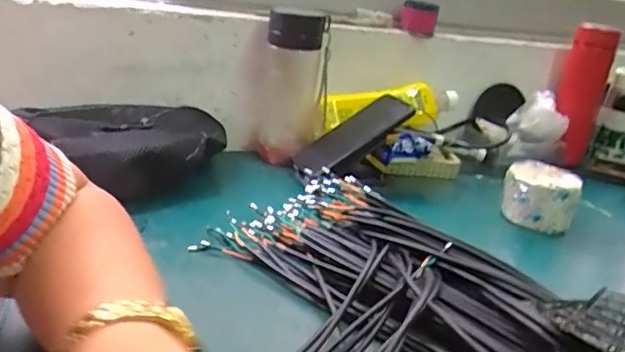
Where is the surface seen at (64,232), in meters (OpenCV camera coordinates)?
(-0.139, 0.032, 0.301)

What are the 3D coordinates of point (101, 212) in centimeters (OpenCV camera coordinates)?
(-13.0, 2.2, 33.1)

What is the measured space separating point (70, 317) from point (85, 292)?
1.5 centimetres

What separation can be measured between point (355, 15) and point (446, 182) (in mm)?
282

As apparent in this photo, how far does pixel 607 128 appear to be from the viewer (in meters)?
0.882

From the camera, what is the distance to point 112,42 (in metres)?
0.686

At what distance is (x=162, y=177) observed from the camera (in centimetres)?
59.4

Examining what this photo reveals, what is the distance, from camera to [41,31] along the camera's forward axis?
64.8cm

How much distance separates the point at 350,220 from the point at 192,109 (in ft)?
1.003

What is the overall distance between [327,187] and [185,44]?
0.306 meters

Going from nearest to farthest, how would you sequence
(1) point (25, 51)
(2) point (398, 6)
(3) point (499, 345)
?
(3) point (499, 345)
(1) point (25, 51)
(2) point (398, 6)

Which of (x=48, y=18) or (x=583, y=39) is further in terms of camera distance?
(x=583, y=39)

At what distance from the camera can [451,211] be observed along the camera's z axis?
75.1cm

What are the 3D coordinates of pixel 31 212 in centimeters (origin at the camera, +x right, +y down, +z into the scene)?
(-15.3, 2.0, 29.1)

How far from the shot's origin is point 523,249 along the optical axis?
0.639m

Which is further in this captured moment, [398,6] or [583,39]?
[398,6]

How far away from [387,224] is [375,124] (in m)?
0.324

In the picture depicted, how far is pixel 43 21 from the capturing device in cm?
65.0

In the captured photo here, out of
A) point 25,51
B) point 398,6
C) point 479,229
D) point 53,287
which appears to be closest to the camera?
point 53,287

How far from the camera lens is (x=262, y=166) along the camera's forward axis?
2.448ft

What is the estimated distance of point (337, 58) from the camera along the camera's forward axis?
2.896 feet

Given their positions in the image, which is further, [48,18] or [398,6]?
[398,6]

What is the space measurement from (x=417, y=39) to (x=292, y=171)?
283mm
